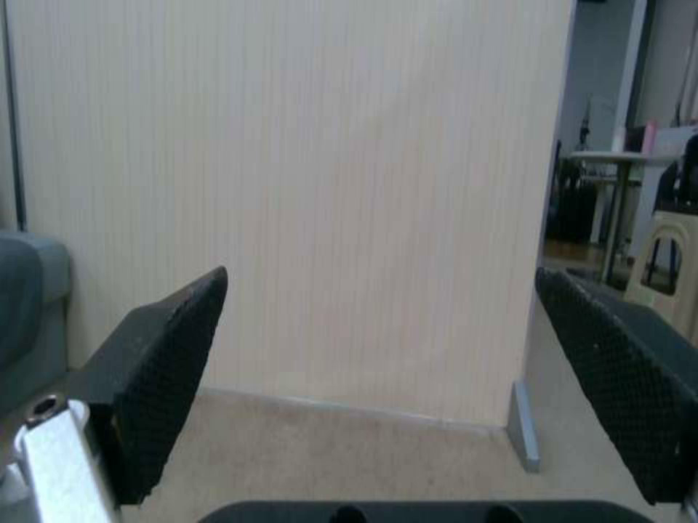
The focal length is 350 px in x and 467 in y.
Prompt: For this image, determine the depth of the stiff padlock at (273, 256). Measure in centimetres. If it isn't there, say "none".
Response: none

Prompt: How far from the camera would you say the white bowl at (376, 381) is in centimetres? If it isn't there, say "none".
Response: none

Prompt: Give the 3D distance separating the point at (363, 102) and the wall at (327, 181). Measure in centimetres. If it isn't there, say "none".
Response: 16

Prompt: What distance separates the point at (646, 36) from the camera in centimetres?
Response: 463

